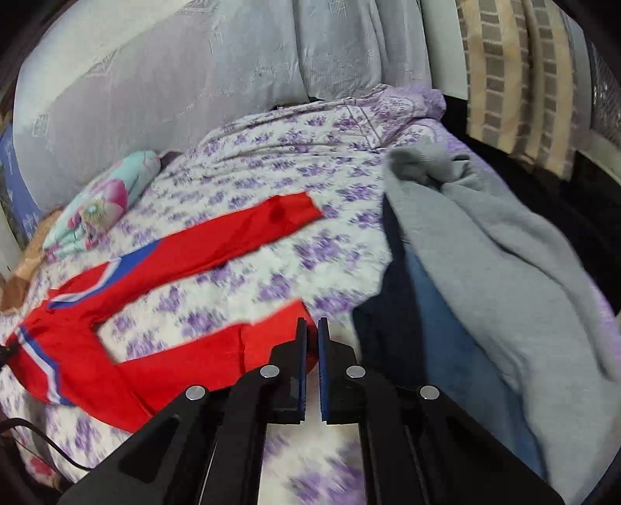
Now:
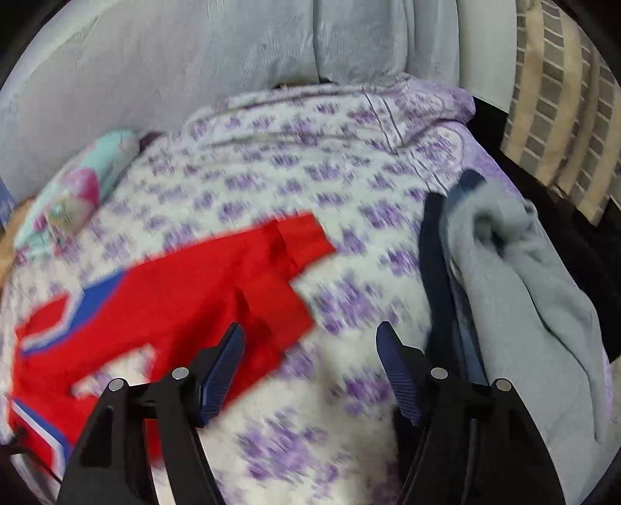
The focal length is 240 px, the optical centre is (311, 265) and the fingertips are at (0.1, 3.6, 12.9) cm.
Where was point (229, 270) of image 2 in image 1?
[235, 233]
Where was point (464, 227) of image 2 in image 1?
[386, 166]
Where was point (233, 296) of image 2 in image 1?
[239, 248]
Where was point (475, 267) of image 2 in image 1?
[400, 196]
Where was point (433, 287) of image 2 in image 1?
[391, 232]
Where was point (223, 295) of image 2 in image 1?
[231, 248]
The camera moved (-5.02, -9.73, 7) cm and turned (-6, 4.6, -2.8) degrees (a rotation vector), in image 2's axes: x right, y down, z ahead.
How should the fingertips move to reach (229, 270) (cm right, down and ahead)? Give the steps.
In image 1: (235, 233)
Lens distortion: small
Corrected for the turn = (235, 233) rotated by (6, -4.6, 2.8) degrees = (214, 201)
Disparity in y = 201 - 270 = -69 px
Pixels from centre = 201 - 265 = -64 px
Depth = (focal length · move down - pixels from centre · move ahead) / disparity = (240 · (-9.73) - (-64) · 7) / (-69) = (-2335.2 - (-448)) / (-69) = -1887.2 / (-69) = 27.4 cm
Right of the camera ≈ -9.7 cm
Down from the camera ≈ 0.6 cm
From the fingertips = (right, down, depth) - fingertips = (-9.7, 0.6, 27.4) - (0.1, 3.6, 12.9) = (-9.8, -3.0, 14.5) cm
If I closed now, would that point be between the fingertips? no
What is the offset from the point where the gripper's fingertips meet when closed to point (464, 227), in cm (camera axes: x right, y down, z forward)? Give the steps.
In image 1: (386, 166)
Lens distortion: too large to triangulate
Estimated depth ≈ 15.4 cm
Right of the camera ≈ 11.6 cm
Down from the camera ≈ -2.9 cm
From the fingertips = (right, down, depth) - fingertips = (11.6, -2.9, 15.4) - (0.1, 3.6, 12.9) = (11.5, -6.5, 2.5) cm
If I closed now, would that point be between the fingertips? no
